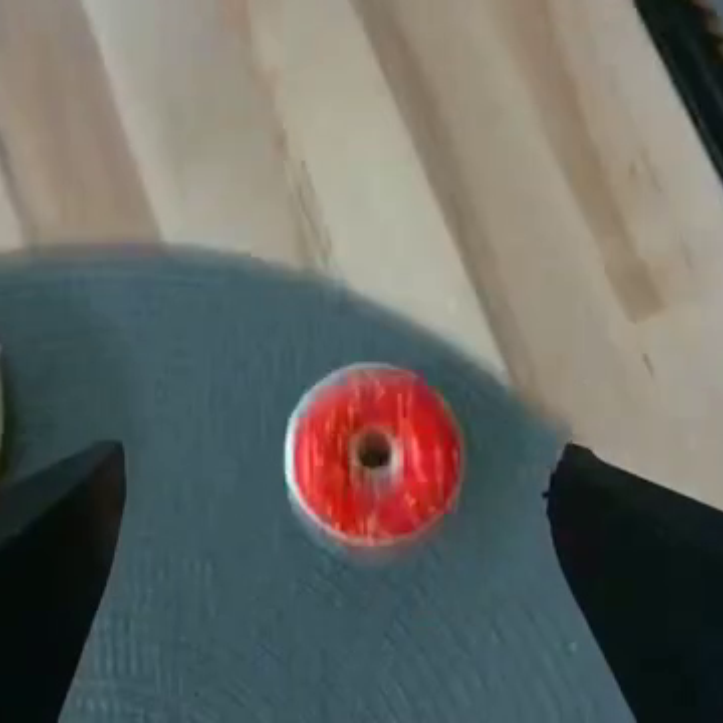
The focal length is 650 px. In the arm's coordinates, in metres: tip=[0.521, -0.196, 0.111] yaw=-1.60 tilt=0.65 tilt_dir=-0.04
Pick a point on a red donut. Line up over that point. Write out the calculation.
Red donut: at (374, 440)
Spot straight below the gripper: (325, 511)
Gap right in the picture: about 0.013 m
Gap up in the picture: about 0.018 m
Picture right, in the arm's axes = (cos(yaw), sin(yaw)) = (cos(-1.60), sin(-1.60)) = (-0.029, -1.000)
Picture up, in the arm's axes = (-sin(yaw), cos(yaw)) = (1.000, -0.029)
Move = gap right * picture right + gap up * picture up = 0.013 * (-0.029, -1.000) + 0.018 * (1.000, -0.029) = (0.018, -0.014) m
Goal = tip + move = (0.521, -0.196) + (0.018, -0.014) = (0.539, -0.210) m
Length of the move = sqrt(0.018^2 + (-0.014)^2) = 0.023 m
Lined up already (within 0.02 m)? 0.023 >= 0.02, so no
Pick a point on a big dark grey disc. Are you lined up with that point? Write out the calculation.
Big dark grey disc: at (169, 348)
Spot straight below the gripper: (325, 511)
Gap right in the picture: about -0.047 m
Gap up in the picture: about 0.052 m
Picture right, in the arm's axes = (cos(yaw), sin(yaw)) = (cos(-1.60), sin(-1.60)) = (-0.029, -1.000)
Picture up, in the arm's axes = (-sin(yaw), cos(yaw)) = (1.000, -0.029)
Move = gap right * picture right + gap up * picture up = -0.047 * (-0.029, -1.000) + 0.052 * (1.000, -0.029) = (0.053, 0.045) m
Goal = tip + move = (0.521, -0.196) + (0.053, 0.045) = (0.574, -0.151) m
Length of the move = sqrt(0.053^2 + 0.045^2) = 0.070 m
Lined up (within 0.02 m)? 0.070 >= 0.02, so no
